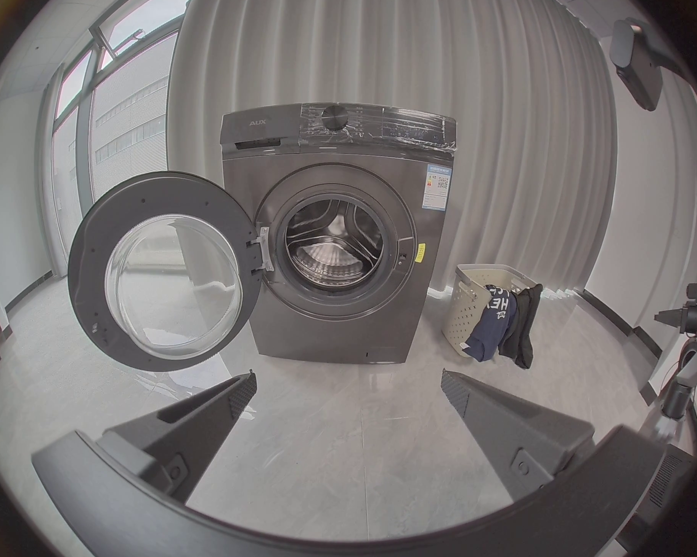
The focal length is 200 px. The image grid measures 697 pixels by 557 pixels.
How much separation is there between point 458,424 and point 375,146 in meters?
0.857

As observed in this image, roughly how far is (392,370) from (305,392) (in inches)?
13.51

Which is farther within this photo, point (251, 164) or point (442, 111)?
point (442, 111)

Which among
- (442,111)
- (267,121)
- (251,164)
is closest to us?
(267,121)

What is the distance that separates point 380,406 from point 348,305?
367 mm

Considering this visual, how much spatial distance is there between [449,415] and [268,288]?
739mm

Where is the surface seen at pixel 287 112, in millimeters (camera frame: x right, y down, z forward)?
(-139, -385, 362)

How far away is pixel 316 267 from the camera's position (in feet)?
2.091

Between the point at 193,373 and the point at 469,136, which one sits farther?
the point at 469,136

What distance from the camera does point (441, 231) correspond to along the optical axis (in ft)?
1.639

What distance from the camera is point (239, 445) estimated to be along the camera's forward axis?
43.0 centimetres

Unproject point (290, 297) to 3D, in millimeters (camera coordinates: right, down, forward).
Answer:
(-181, 60, 603)

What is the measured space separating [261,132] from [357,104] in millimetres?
231

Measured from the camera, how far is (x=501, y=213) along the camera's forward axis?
3.382 feet

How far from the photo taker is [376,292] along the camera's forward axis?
591mm

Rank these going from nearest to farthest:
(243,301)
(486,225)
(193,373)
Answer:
(243,301), (193,373), (486,225)

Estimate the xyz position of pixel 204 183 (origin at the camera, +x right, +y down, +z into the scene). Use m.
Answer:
(-0.295, -0.195, 0.324)

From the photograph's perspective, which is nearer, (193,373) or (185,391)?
(185,391)

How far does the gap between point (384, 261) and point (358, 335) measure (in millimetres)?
279

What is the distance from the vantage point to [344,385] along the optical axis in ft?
2.203

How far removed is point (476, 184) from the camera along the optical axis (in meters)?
0.925

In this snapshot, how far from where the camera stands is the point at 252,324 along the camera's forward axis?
657mm

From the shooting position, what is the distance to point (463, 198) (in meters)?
0.958
